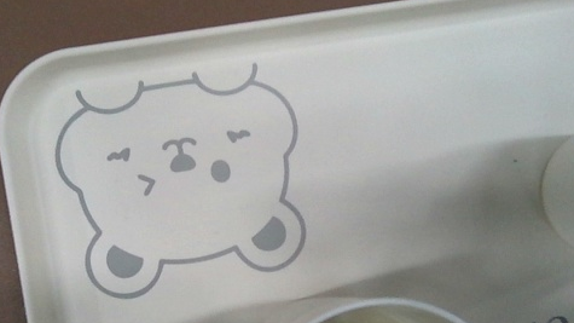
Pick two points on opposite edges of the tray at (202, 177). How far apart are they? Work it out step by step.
Real span: about 23.3 cm
Edge pixels: (16, 243), (552, 232)
Apparent span = sqrt((552 - 16)^2 + (243 - 232)^2) = 536 px
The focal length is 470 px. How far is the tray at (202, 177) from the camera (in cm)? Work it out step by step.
Distance from the camera = focal length * real span / apparent span = 470 * 23.3 / 536 = 20.4 cm
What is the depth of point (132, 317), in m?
0.20
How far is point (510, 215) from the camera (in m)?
0.21
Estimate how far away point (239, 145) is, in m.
0.20
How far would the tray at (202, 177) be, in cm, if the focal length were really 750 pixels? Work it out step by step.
Distance from the camera = focal length * real span / apparent span = 750 * 23.3 / 536 = 32.6 cm
